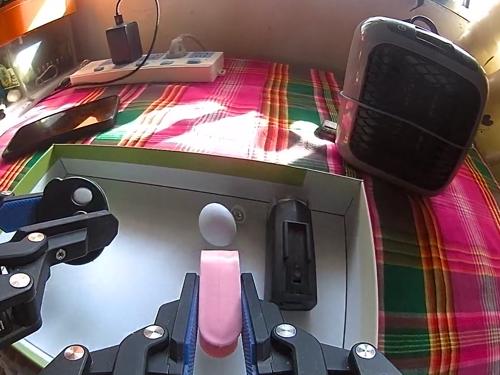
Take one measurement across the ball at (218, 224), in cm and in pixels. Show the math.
Physical size ≈ 2.2 cm
Edge pixels: (199, 229), (234, 220)
Apparent size = √((234 − 199)² + (229 − 220)²) = 36 px
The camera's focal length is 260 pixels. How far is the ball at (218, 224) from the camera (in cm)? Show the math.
Depth = focal length × physical size / apparent size = 260 × 2.2 / 36 = 15.9 cm
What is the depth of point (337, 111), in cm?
27.1
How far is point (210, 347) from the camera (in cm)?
9.1
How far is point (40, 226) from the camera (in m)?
0.091
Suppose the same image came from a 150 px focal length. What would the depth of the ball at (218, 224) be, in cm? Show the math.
Depth = focal length × physical size / apparent size = 150 × 2.2 / 36 = 9.2 cm
